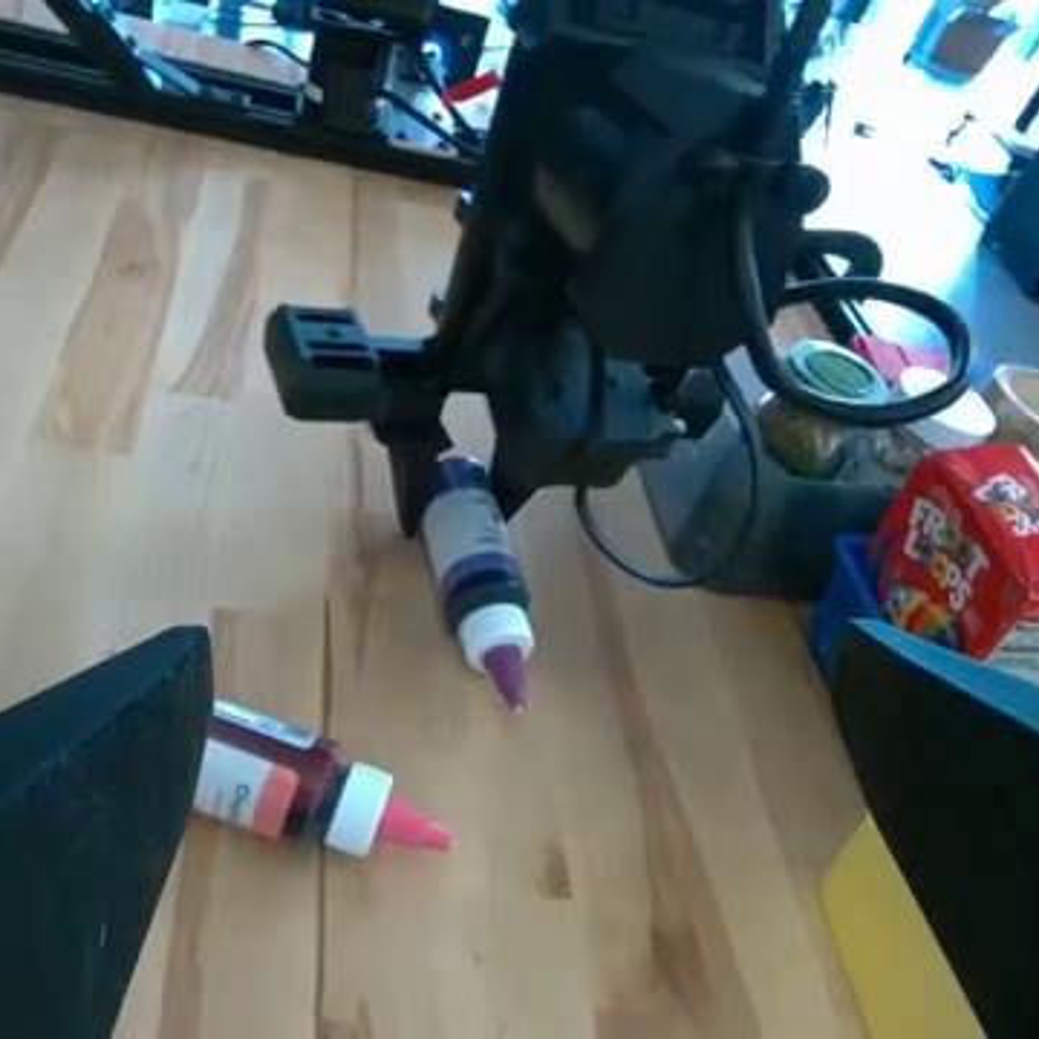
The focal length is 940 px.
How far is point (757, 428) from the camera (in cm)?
40.9
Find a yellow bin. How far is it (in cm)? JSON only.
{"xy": [875, 950], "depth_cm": 31.3}
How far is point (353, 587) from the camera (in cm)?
39.5
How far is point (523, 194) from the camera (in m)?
0.308
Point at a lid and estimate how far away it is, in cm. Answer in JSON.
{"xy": [823, 362], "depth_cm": 40.8}
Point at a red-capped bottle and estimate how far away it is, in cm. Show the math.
Position in the image: (278, 783)
Endpoints: (310, 837), (340, 753)
Span in pixels = √((340 - 310)² + (837 - 753)²) = 89 px
Actual span ≈ 2.7 cm
Distance = focal length · actual span / span in pixels = 940 · 2.7 / 89 = 28.5 cm
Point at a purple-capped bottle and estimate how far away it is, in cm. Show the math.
Position in the image: (466, 529)
Endpoints: (439, 596), (517, 574)
Span in pixels = √((517 - 439)² + (596 - 574)²) = 81 px
Actual span ≈ 3.1 cm
Distance = focal length · actual span / span in pixels = 940 · 3.1 / 81 = 36.0 cm
